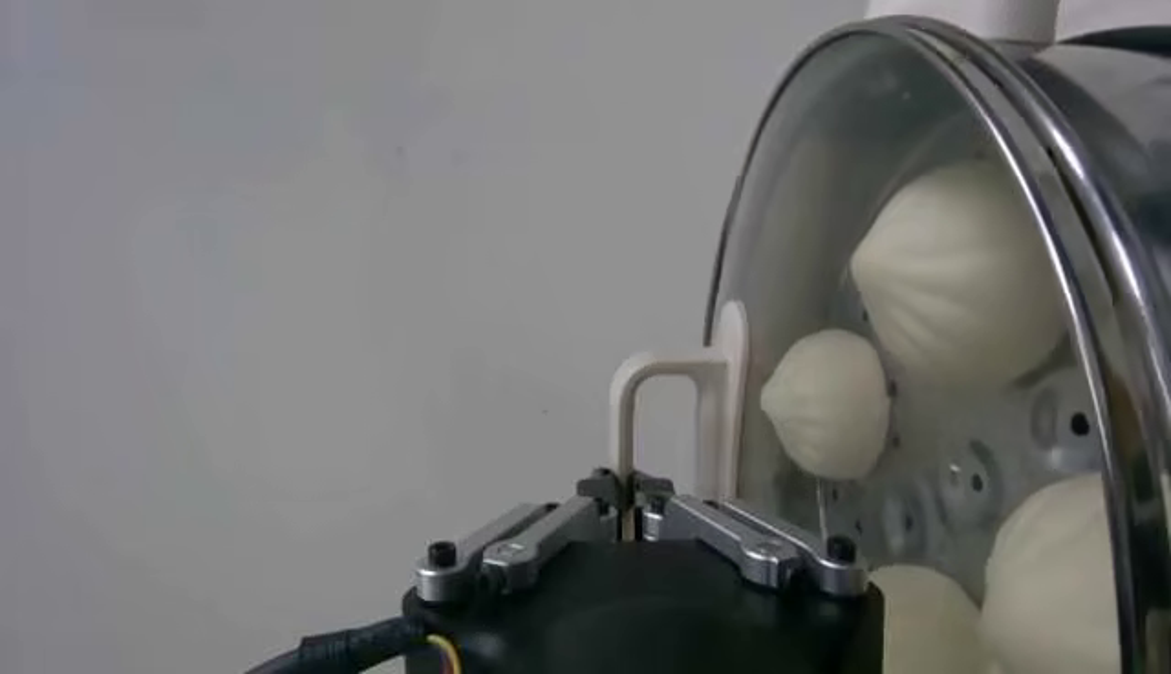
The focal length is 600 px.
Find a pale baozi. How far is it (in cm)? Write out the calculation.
Pixel: (824, 394)
Edge pixels: (825, 332), (825, 477)
Apparent size = 477 - 332 = 145 px
True size ~ 7.2 cm
Distance from the camera = focal length * true size / apparent size = 600 * 7.2 / 145 = 29.8 cm
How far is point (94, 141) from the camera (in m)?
0.514
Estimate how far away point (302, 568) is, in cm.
57.5
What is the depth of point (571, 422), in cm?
56.1
